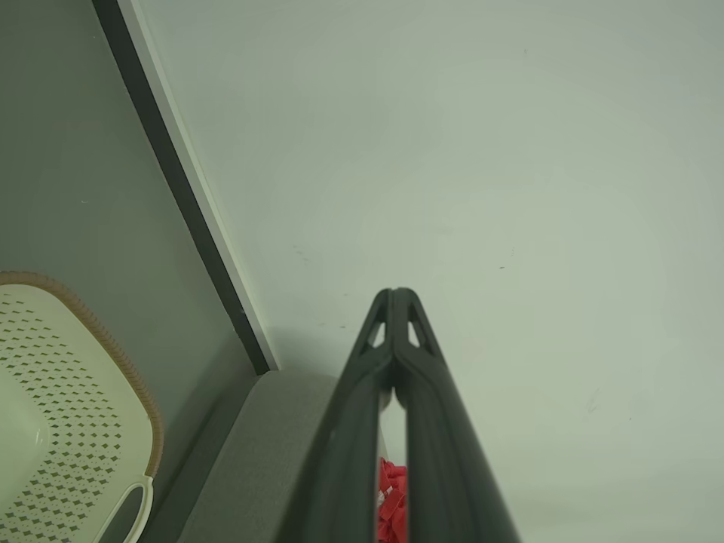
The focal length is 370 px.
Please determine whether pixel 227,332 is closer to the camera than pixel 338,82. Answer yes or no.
no

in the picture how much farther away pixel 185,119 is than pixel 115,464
6.5 inches.

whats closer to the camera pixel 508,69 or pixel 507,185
Pixel 508,69 is nearer the lens.

